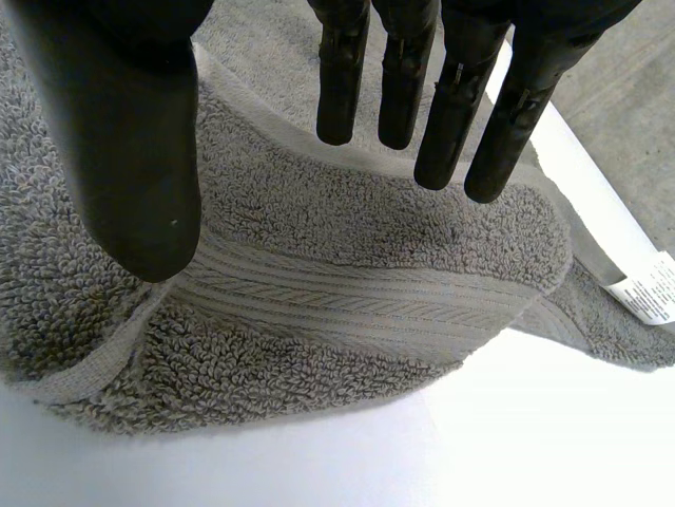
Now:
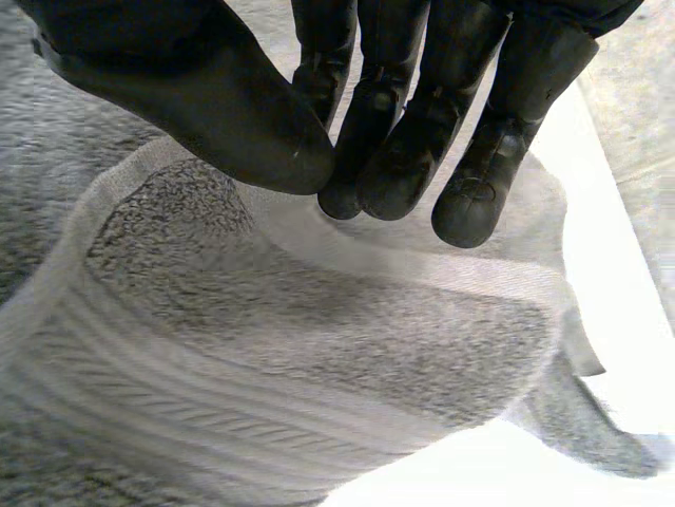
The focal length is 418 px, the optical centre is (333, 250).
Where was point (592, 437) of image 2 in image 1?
[627, 337]
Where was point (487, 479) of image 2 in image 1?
[559, 396]
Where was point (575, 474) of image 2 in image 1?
[621, 375]
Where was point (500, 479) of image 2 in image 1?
[568, 393]
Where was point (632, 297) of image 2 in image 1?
[609, 216]
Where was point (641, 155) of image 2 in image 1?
[580, 89]
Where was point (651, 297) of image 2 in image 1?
[624, 212]
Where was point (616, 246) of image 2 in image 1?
[583, 175]
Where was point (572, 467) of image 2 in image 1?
[617, 370]
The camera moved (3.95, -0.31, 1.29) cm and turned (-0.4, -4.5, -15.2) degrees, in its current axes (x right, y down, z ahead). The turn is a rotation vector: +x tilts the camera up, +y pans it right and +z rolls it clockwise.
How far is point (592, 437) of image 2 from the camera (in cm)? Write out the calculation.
Match in image 1: (627, 337)
Lens distortion: small
Without the rotation = (627, 337) rotated by (0.4, 4.5, 15.2) degrees = (642, 422)
Parallax in x = 642 - 592 = 50 px
Pixels from centre = 642 - 333 = 309 px
Depth = (focal length · move right - pixels from centre · move ahead) / parallax = (418 · 3.95 - 309 · 1.29) / 50 = (1651.1 - 398.61) / 50 = 1252.49 / 50 = 25.0 cm
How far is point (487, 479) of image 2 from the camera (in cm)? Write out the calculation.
Match in image 1: (559, 396)
Lens distortion: small
Without the rotation = (559, 396) rotated by (0.4, 4.5, 15.2) degrees = (553, 460)
Parallax in x = 553 - 487 = 66 px
Pixels from centre = 553 - 333 = 220 px
Depth = (focal length · move right - pixels from centre · move ahead) / parallax = (418 · 3.95 - 220 · 1.29) / 66 = (1651.1 - 283.8) / 66 = 1367.3 / 66 = 20.7 cm
